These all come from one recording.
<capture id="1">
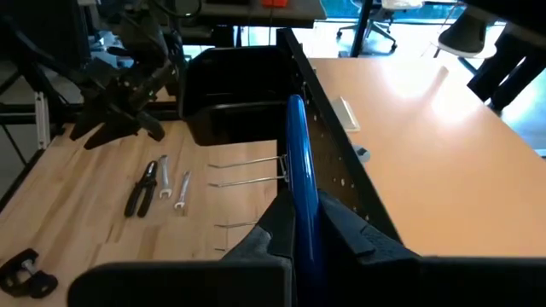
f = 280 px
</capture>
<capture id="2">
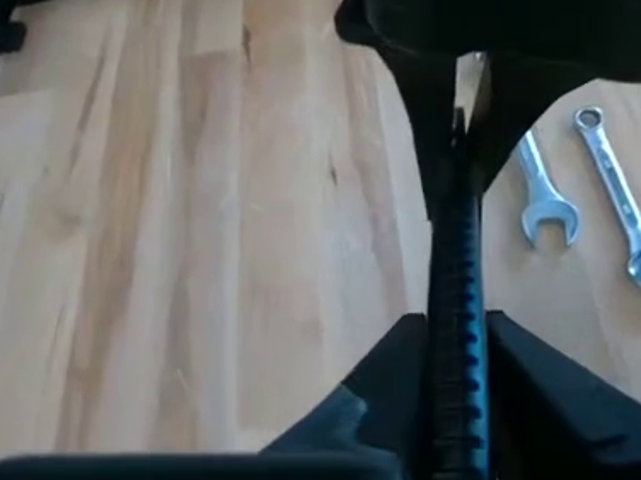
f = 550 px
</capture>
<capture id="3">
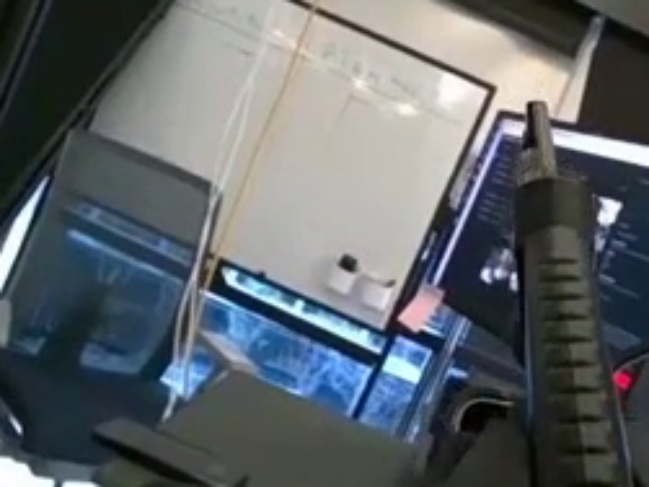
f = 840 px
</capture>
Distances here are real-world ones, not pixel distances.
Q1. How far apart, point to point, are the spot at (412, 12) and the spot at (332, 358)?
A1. 50.5 inches

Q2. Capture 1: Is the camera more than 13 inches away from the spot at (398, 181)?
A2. yes

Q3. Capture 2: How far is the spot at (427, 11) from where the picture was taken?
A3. 2.9 inches

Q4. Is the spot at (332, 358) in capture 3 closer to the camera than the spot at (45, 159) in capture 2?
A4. no

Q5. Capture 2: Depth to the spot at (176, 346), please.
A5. 11.4 inches

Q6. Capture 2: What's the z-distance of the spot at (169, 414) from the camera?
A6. 10.8 inches

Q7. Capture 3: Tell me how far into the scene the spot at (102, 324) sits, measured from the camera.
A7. 97.0 inches

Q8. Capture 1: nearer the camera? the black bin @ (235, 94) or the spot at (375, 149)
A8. the black bin @ (235, 94)

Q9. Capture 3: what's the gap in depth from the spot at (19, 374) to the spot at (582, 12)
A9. 34.4 inches

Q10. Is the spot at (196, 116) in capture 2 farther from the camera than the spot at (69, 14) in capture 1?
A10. no

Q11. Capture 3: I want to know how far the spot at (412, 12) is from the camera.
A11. 121.6 inches

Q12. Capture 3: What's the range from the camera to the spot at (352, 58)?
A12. 116.5 inches

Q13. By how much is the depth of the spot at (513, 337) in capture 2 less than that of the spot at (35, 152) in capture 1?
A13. 25.2 inches

